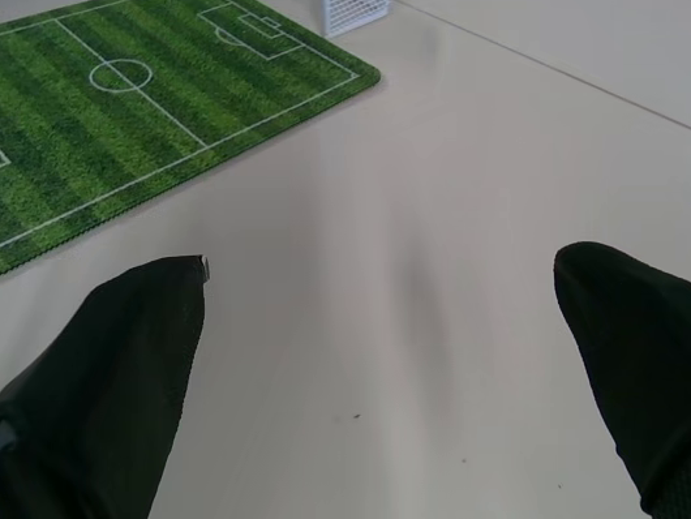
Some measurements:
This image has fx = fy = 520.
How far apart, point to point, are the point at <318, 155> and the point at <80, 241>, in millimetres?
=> Roughly 111 mm in a straight line.
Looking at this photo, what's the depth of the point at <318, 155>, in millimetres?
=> Estimated at 250 mm.
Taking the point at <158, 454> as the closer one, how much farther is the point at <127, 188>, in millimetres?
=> Around 148 mm, I think.
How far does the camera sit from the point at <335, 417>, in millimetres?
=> Around 166 mm.
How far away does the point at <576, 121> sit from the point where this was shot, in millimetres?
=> Its depth is about 278 mm.
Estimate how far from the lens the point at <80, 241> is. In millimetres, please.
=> That's 208 mm.
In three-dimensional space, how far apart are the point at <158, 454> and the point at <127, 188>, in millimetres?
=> It comes to 174 mm.
